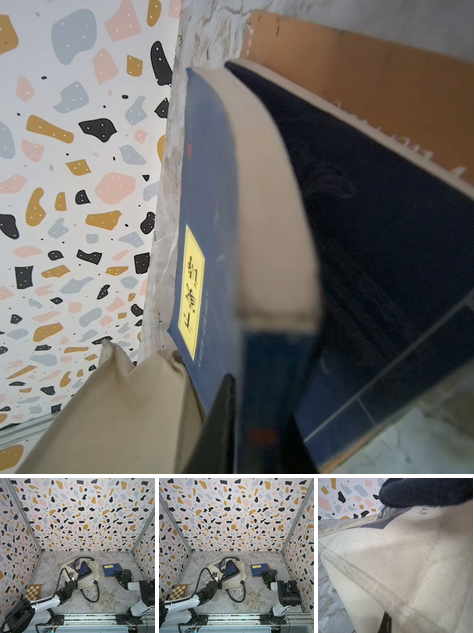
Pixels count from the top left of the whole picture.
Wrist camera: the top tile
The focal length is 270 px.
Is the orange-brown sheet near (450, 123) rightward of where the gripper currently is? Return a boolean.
true
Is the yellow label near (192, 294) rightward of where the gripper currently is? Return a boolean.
false
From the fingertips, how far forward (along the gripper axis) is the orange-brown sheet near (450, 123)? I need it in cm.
1.2 cm
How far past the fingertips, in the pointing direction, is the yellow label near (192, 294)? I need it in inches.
2.3 in
